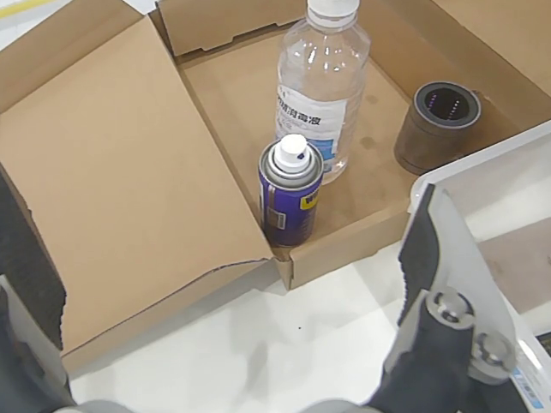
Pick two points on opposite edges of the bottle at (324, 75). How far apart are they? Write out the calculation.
True span ≈ 6.0 cm
Edge pixels: (277, 70), (365, 80)
Span in pixels = √((365 − 277)² + (80 − 70)²) = 89 px
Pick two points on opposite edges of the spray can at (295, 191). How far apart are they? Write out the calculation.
True span ≈ 4.0 cm
Edge pixels: (260, 191), (319, 191)
Span in pixels = 319 − 260 = 59 px
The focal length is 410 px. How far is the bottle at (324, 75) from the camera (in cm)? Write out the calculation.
Distance = focal length × true span ÷ span in pixels = 410 × 6.0 ÷ 89 = 27.6 cm
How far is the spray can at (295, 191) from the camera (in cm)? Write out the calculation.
Distance = focal length × true span ÷ span in pixels = 410 × 4.0 ÷ 59 = 27.8 cm
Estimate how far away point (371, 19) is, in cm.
43.1
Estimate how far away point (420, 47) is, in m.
0.379
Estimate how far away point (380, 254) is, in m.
0.333
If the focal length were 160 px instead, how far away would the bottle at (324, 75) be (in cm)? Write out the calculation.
Distance = focal length × true span ÷ span in pixels = 160 × 6.0 ÷ 89 = 10.8 cm
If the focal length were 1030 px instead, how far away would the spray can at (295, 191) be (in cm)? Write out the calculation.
Distance = focal length × true span ÷ span in pixels = 1030 × 4.0 ÷ 59 = 69.8 cm
